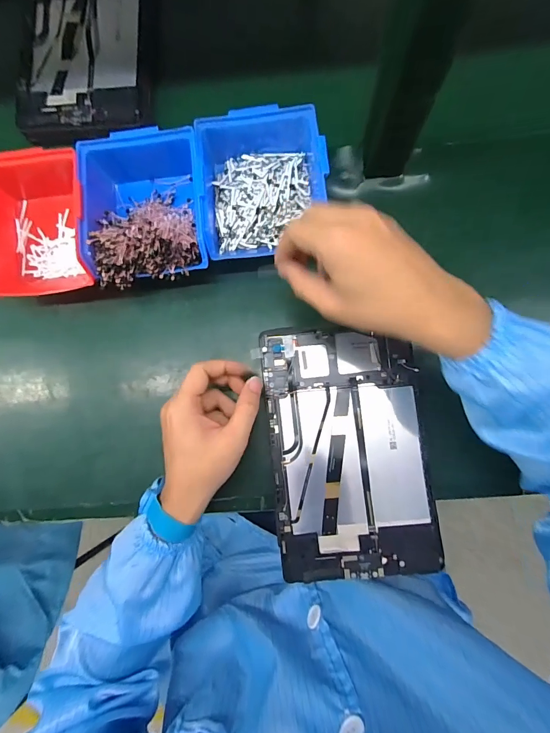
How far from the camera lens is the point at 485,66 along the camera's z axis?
0.471m

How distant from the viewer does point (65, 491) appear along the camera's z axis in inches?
14.98

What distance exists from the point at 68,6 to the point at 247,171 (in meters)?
0.314

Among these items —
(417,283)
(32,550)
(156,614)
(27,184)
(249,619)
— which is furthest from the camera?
(32,550)

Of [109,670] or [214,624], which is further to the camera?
[214,624]

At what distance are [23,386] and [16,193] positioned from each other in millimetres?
224

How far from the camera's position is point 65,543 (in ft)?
2.061

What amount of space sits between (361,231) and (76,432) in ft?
1.169

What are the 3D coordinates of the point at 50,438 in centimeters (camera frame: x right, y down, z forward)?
(-24.7, 8.0, 38.6)

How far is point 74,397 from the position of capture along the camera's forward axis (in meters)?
0.391

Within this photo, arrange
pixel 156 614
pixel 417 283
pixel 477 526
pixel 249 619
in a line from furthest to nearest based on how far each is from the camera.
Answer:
pixel 477 526
pixel 249 619
pixel 156 614
pixel 417 283

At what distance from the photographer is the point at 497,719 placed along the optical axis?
0.219 meters

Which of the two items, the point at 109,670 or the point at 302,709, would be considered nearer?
the point at 302,709

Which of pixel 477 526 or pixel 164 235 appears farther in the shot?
pixel 477 526

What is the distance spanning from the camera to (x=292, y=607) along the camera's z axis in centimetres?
35.3

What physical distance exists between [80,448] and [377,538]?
323mm

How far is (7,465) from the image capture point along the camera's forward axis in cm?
38.4

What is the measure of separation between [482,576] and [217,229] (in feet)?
3.444

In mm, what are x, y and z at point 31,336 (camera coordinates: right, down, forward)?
(-275, -33, 396)

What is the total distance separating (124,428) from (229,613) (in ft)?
0.751

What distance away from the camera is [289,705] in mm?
248

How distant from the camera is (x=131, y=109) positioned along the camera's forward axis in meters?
0.405

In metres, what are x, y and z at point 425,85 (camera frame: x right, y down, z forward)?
(0.122, -0.227, 0.283)
